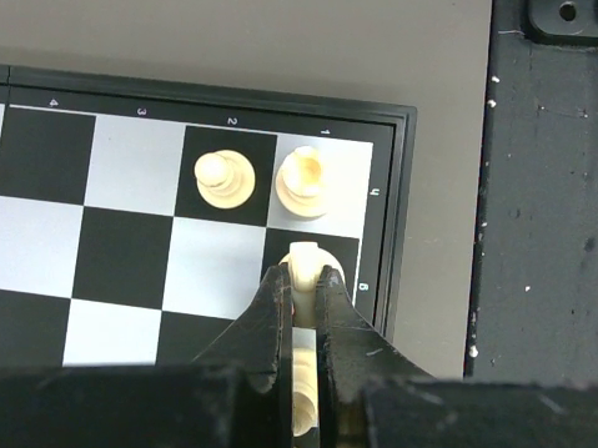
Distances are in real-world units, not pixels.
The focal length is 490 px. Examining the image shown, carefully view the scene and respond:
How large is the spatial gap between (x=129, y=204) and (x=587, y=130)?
0.185 metres

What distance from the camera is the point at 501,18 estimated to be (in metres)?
0.201

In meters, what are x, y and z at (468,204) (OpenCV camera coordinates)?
(0.070, -0.008, 0.200)

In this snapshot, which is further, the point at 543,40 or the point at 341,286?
the point at 543,40

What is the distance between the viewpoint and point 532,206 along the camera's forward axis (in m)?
0.196

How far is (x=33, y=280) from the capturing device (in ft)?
0.611

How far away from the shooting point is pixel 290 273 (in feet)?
0.445

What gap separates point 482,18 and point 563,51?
0.119ft

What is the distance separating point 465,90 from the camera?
0.660ft

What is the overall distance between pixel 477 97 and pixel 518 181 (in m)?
0.039

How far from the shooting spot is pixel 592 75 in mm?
197

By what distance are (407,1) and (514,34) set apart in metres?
0.047

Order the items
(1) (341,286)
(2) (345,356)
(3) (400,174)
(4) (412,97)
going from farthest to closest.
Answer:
(4) (412,97)
(3) (400,174)
(1) (341,286)
(2) (345,356)

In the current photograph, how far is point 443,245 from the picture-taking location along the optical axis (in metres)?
0.199

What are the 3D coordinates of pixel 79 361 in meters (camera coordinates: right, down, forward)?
(-0.083, 0.052, 0.184)

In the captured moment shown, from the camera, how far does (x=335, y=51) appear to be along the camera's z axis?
0.204m

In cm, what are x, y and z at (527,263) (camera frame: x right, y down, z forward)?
(9.2, 1.6, 19.6)

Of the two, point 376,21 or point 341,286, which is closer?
point 341,286

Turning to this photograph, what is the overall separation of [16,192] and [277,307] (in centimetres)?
13.5

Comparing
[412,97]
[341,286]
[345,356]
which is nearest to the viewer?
[345,356]

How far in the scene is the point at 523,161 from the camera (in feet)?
0.648

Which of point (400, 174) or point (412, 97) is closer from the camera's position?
point (400, 174)

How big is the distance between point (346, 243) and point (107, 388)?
0.150 m
